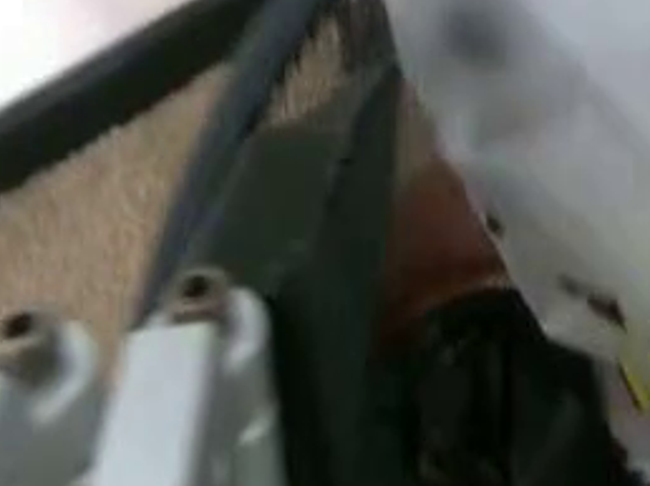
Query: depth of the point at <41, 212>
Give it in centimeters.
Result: 53.4 cm
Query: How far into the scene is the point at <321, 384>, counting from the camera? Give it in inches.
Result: 3.8 in
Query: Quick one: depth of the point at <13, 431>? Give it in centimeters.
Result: 8.7 cm
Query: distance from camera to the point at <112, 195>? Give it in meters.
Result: 0.533 m
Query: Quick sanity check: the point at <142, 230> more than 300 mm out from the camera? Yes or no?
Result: yes
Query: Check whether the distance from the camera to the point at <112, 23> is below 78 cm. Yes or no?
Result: yes
